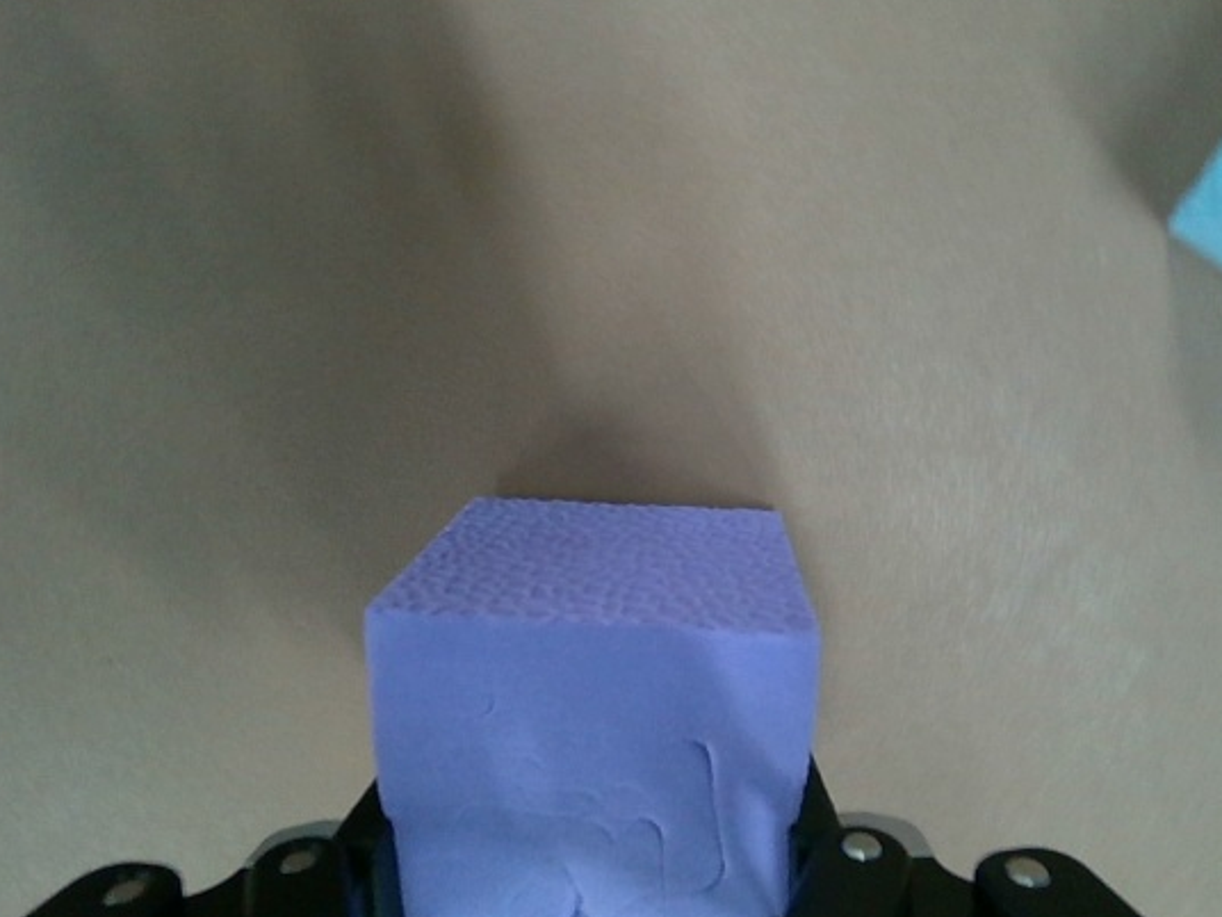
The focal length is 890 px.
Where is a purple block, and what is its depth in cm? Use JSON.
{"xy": [593, 669], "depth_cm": 11.2}
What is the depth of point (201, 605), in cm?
18.3
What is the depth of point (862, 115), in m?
0.159
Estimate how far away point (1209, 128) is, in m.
0.156
